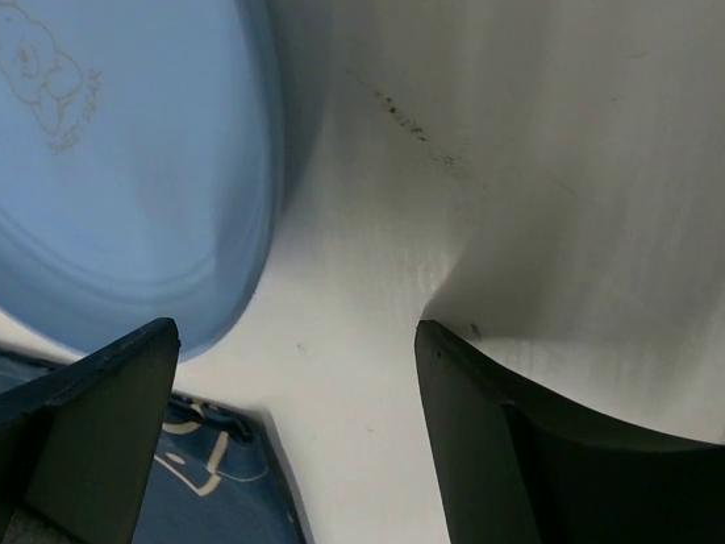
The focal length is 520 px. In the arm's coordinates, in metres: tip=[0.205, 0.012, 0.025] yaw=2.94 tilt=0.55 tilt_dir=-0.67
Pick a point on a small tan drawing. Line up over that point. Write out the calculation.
Small tan drawing: at (42, 73)
Where the gripper would land: (320, 303)
Gap right in the image ≈ -0.095 m
Gap up in the image ≈ 0.058 m
Image right, in the arm's axes = (cos(yaw), sin(yaw)) = (cos(2.94), sin(2.94)) = (-0.980, 0.200)
Image up, in the arm's axes = (-sin(yaw), cos(yaw)) = (-0.200, -0.980)
Move = gap right · image right + gap up · image up = -0.095 · (-0.980, 0.200) + 0.058 · (-0.200, -0.980) = (0.082, -0.076) m
Goal = tip + move = (0.205, 0.012) + (0.082, -0.076) = (0.287, -0.064) m
Length of the move = √(0.082² + (-0.076)²) = 0.112 m
Lined up before the move (within 0.02 m)? 0.112 ≥ 0.02, so no
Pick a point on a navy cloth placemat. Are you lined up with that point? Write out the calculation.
Navy cloth placemat: at (217, 524)
Where the gripper would land: (320, 303)
Gap right in the image ≈ -0.056 m
Gap up in the image ≈ -0.169 m
Image right, in the arm's axes = (cos(yaw), sin(yaw)) = (cos(2.94), sin(2.94)) = (-0.980, 0.200)
Image up, in the arm's axes = (-sin(yaw), cos(yaw)) = (-0.200, -0.980)
Move = gap right · image right + gap up · image up = -0.056 · (-0.980, 0.200) + (-0.169) · (-0.200, -0.980) = (0.089, 0.154) m
Goal = tip + move = (0.205, 0.012) + (0.089, 0.154) = (0.294, 0.166) m
Length of the move = √(0.089² + 0.154²) = 0.178 m
Lined up (within 0.02 m)? 0.178 ≥ 0.02, so no
